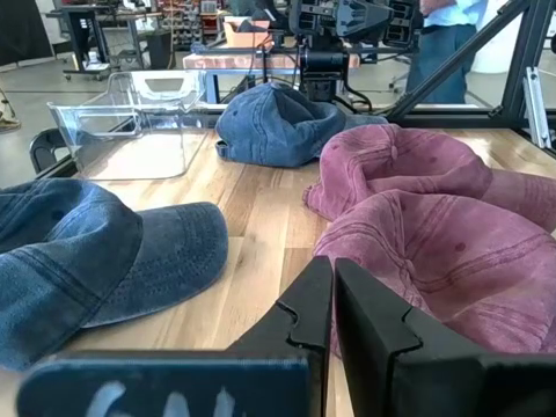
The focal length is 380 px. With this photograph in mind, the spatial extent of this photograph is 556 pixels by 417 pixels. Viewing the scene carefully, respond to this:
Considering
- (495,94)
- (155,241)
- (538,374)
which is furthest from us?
(495,94)

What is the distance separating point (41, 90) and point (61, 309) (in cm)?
456.2

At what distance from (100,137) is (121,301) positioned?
338 millimetres

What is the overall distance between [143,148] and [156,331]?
0.41 m

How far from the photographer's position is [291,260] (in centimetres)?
36.2

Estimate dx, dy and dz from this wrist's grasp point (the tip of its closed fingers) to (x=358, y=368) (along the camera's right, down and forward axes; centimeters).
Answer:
(-0.1, 1.4, -2.9)

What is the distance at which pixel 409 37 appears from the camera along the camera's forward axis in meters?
0.51

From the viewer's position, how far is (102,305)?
0.984ft

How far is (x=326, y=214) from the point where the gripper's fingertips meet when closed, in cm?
31.3

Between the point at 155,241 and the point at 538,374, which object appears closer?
the point at 538,374

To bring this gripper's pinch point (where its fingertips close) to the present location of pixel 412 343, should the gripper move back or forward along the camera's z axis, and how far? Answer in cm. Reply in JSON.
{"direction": "back", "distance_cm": 4.9}

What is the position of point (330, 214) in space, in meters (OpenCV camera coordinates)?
(0.058, 0.007, 0.410)

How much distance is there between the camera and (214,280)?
34.4cm

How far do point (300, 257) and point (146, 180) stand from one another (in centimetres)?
28.1

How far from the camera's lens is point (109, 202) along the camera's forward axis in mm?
329

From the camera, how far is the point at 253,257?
0.37m

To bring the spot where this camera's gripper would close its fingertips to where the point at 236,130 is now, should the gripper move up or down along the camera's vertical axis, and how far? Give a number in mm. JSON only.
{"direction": "up", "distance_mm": 136}

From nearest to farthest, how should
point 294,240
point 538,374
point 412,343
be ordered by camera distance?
point 538,374
point 412,343
point 294,240

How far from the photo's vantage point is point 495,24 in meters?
0.64

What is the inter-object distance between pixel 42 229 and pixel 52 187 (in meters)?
0.04

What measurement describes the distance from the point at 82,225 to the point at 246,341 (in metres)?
0.30

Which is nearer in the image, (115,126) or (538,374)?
(538,374)

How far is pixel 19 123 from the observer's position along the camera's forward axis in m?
3.51

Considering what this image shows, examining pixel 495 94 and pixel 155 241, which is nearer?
pixel 155 241

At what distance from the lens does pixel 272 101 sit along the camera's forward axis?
0.54 m

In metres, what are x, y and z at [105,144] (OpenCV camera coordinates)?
(-0.256, -0.096, 0.580)

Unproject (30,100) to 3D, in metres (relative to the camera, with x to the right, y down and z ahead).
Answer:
(-2.494, -1.095, 3.965)
